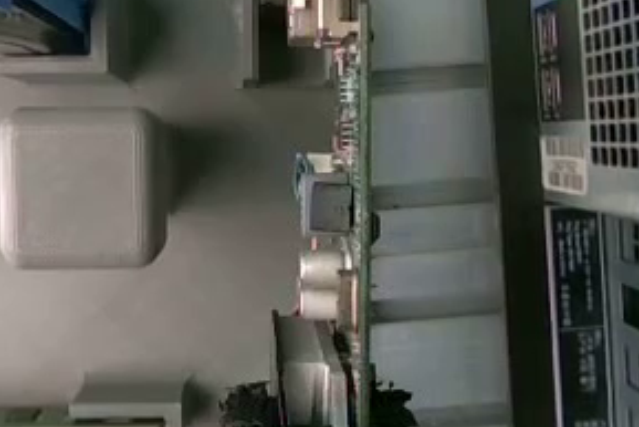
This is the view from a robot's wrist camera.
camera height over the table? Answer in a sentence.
The camera is at 0.296m.
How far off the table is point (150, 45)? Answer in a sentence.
Its height is 0.000m.
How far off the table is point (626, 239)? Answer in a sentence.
Its height is 0.024m.
